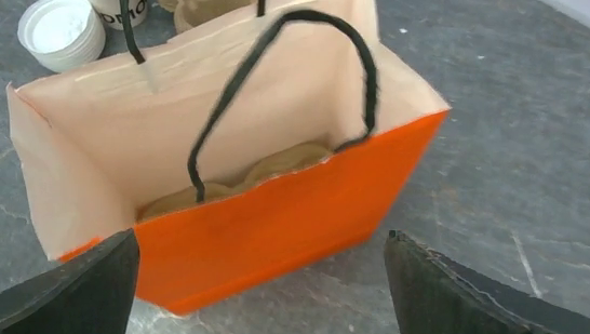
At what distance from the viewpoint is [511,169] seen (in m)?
0.52

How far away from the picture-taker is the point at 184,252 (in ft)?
0.89

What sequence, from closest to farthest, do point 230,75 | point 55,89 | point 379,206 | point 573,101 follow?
point 55,89 → point 230,75 → point 379,206 → point 573,101

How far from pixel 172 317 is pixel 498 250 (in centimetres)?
33.6

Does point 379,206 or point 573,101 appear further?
point 573,101

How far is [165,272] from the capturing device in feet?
0.96

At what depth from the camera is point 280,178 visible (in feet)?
0.76

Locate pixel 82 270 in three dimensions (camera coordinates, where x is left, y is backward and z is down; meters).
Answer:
(0.048, -0.102, 0.024)

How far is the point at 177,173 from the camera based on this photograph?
0.40 metres

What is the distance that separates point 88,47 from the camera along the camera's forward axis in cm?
55.1

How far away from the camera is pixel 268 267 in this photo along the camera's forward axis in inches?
15.96

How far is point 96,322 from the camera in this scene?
10.8cm

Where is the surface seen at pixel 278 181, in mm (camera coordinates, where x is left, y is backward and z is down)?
(9, -233, 7)

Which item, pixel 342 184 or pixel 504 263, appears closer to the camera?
pixel 342 184

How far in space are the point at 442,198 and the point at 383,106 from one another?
0.24 meters

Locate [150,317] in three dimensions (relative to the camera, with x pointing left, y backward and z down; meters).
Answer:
(0.144, -0.451, 0.150)

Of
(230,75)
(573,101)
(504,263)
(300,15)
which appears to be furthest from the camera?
(573,101)

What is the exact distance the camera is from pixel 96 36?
21.98 inches

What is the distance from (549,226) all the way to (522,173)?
6.2 cm

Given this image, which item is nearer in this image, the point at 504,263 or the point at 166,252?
the point at 166,252

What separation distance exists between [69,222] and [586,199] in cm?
50.4

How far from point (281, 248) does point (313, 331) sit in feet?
0.45

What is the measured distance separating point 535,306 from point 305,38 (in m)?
0.26
